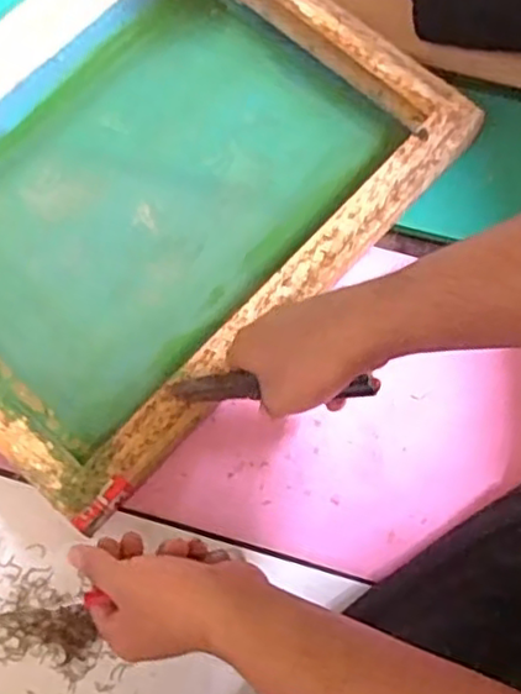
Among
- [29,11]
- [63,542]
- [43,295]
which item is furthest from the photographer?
[29,11]

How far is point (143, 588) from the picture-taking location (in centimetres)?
44.9

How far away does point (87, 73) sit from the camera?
695 mm

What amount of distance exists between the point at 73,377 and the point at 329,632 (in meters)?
0.31

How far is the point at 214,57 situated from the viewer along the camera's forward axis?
70.1cm

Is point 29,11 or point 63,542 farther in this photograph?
point 29,11

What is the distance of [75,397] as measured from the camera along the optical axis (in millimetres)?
603

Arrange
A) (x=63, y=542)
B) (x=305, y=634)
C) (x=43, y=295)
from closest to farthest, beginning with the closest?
(x=305, y=634) → (x=63, y=542) → (x=43, y=295)

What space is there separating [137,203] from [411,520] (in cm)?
35.0

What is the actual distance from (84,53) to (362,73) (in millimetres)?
248

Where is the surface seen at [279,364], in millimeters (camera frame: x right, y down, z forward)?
(11, 13, 469)

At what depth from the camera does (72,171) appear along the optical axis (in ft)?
2.18

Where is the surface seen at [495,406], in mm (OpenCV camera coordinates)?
(184, 49, 598)

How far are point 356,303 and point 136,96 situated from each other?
353mm

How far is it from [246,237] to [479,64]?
0.850 feet

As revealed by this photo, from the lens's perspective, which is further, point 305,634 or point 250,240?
point 250,240

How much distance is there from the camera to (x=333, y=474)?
58.9 centimetres

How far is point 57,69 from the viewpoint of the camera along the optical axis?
700mm

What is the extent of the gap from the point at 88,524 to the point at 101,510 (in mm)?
14

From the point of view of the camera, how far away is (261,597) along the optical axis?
43.2cm

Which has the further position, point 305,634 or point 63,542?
point 63,542

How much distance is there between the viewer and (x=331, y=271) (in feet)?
1.99

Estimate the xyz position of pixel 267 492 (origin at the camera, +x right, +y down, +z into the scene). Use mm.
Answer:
(5, 114, 581)
